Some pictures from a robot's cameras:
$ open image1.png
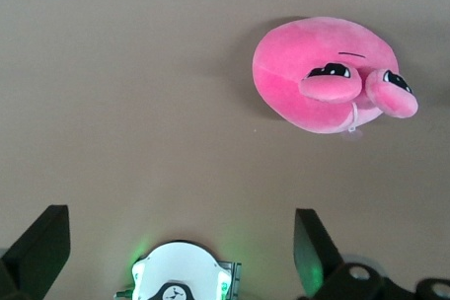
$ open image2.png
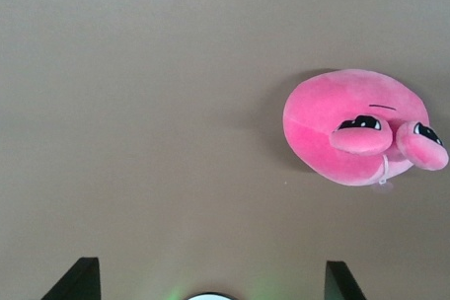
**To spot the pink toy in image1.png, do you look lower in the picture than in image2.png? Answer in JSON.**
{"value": "no"}

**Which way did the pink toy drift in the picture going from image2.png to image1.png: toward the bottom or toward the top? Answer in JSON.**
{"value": "toward the top"}

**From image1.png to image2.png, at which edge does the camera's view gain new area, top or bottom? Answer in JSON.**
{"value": "top"}

